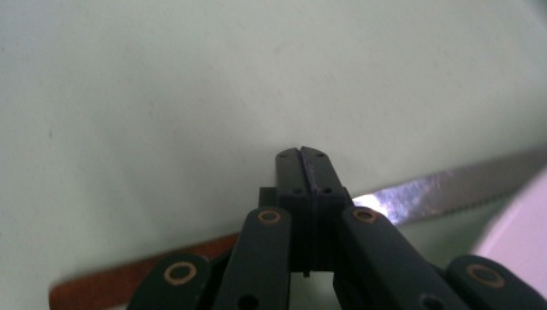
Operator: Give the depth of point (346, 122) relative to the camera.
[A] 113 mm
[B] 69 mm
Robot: [A]
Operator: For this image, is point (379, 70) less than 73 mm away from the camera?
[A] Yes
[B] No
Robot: [B]
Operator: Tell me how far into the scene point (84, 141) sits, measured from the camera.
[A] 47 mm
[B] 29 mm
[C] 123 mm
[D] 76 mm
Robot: [C]
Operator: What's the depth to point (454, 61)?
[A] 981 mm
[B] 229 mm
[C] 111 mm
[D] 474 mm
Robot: [C]
